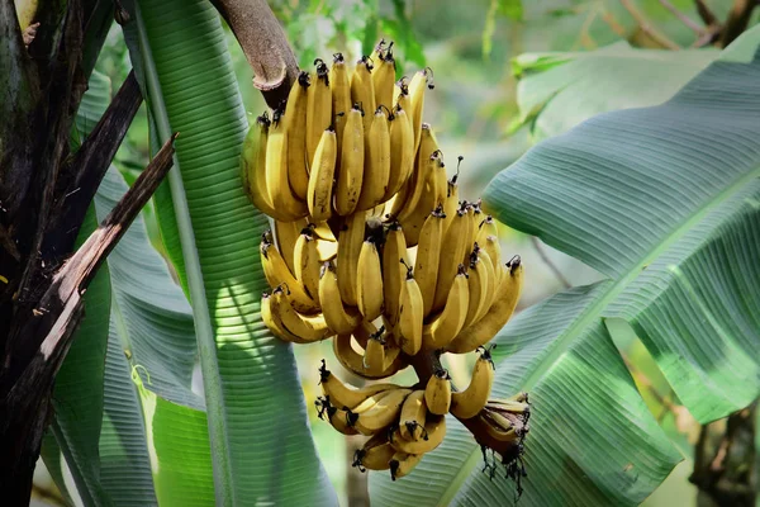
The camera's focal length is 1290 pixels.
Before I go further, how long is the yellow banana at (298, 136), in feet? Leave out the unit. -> 0.5
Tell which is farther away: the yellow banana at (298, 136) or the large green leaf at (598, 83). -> large green leaf
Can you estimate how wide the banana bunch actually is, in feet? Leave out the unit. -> 1.0
